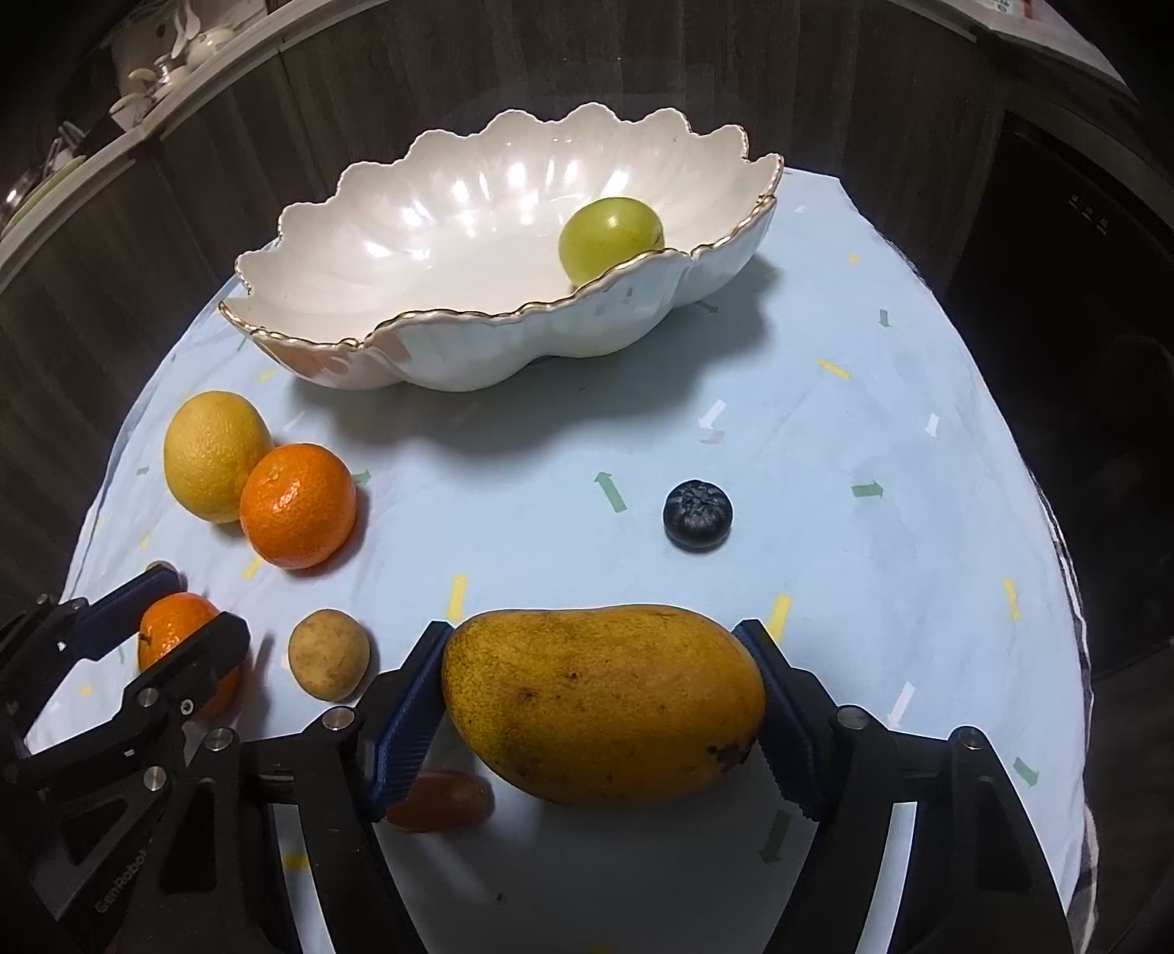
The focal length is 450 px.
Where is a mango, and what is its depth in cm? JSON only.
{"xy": [613, 707], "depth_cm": 8.2}
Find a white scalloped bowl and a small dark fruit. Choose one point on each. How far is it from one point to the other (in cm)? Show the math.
White scalloped bowl: at (425, 273), depth: about 22.8 cm
Small dark fruit: at (698, 511), depth: about 12.9 cm
Difference across the image: about 19.0 cm
Depth difference = 22.8 - 12.9 = 9.9 cm
Total distance = sqrt(difference across the image^2 + depth difference^2) = sqrt(19.0^2 + 9.9^2) = 21.4 cm
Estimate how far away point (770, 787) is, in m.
0.096
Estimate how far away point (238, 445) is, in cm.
13.2
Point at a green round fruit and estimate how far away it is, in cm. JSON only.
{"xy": [617, 230], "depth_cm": 15.7}
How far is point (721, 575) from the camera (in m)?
0.130
